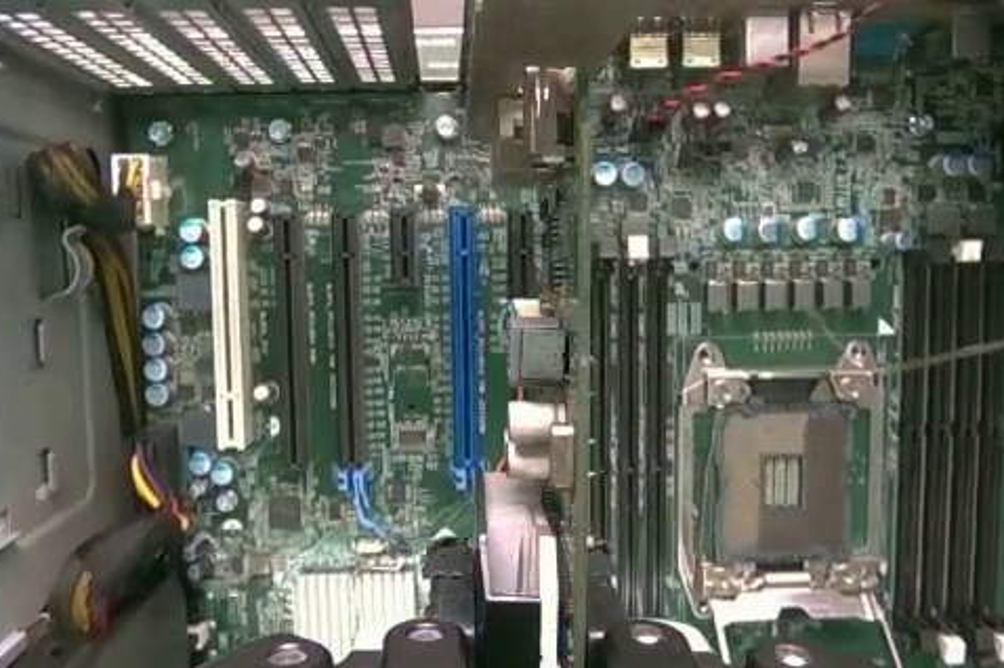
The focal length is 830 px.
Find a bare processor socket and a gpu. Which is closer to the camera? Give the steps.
Bare processor socket: at (776, 490), depth ≈ 30.4 cm
Gpu: at (517, 540), depth ≈ 12.6 cm
Compare the depths: 12.6 < 30.4
Closer to the camera: gpu
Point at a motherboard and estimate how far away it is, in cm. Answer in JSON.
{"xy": [389, 381], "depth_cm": 29.8}
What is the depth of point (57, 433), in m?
0.249
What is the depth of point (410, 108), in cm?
29.2
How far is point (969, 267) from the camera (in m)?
0.294
